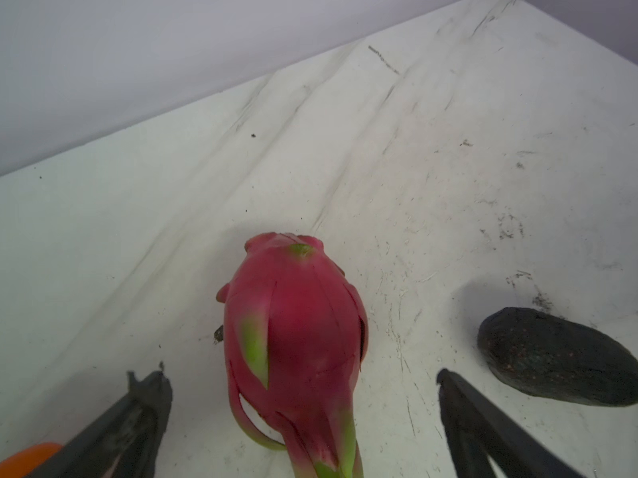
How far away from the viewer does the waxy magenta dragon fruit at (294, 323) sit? It's roughly 143 mm from the lens.
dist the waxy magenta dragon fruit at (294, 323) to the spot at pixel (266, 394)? I'd say 37 mm.
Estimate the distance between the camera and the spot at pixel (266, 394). 139 mm.
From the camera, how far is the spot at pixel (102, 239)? About 248 mm.
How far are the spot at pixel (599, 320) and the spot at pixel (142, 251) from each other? ~391 mm
